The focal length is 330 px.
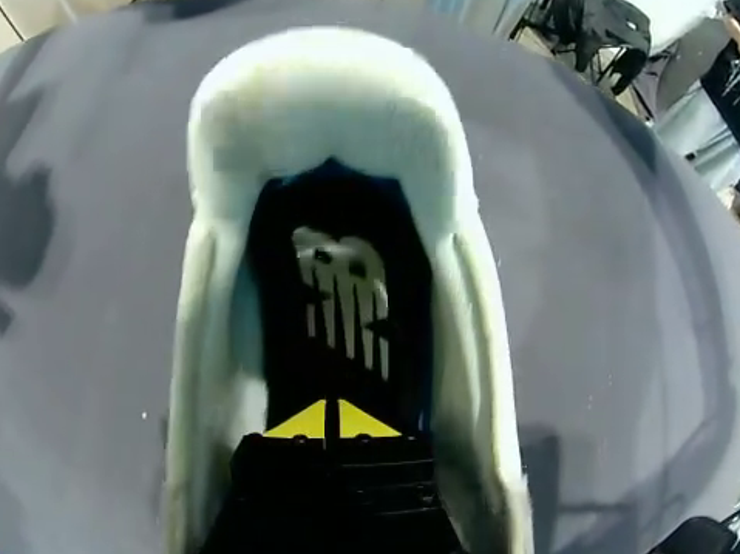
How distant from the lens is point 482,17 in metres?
0.440

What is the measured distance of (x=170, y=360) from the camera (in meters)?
0.133

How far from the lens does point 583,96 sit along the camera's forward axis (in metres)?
0.221

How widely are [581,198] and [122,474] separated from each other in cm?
32.8

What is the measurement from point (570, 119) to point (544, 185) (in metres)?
0.091

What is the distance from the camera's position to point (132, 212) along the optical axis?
0.147 metres

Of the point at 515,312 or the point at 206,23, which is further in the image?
the point at 206,23

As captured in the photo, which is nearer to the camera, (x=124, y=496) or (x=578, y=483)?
(x=124, y=496)

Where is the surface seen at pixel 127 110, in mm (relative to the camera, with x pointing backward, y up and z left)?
(-162, 122, 169)

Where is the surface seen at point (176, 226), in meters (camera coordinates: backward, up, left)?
(-0.149, 0.027, 0.101)

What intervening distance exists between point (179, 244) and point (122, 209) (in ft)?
0.166

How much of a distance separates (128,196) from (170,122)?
0.056m

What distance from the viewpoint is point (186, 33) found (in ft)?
0.612

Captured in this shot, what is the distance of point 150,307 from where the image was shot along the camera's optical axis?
0.137 metres

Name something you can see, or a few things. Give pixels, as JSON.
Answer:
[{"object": "insole", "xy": [346, 295]}]

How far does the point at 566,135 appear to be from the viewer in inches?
7.90

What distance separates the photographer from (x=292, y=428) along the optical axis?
0.089 meters

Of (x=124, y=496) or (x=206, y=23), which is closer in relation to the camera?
(x=124, y=496)
